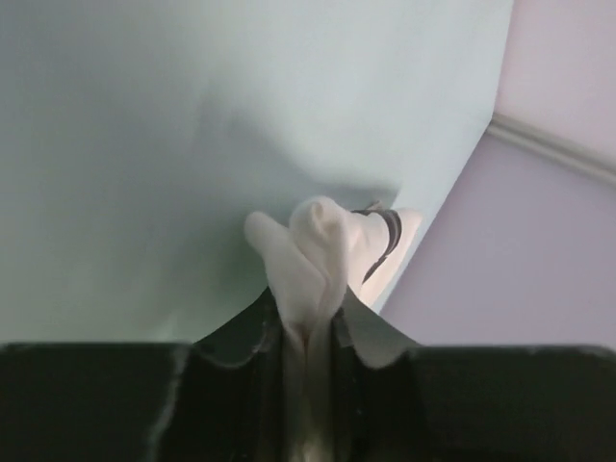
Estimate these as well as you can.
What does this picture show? A dark gripper is holding a bunched-up piece of white material with dark stripes above a pale surface.
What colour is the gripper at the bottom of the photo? The gripper is black.
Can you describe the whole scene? A close-up view looks past a dark gripper that has pinched some soft white material, which has dark stripes near its far end. Behind it is a pale grey-green surface with a soft shadow on it. On the right, past the slanted edge of that surface, is a pale pinkish-lilac area crossed by a greyish band.
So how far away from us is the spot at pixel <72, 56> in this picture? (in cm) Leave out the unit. 6.3
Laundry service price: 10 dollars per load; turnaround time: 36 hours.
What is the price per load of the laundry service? The laundry service costs 10 dollars per load.
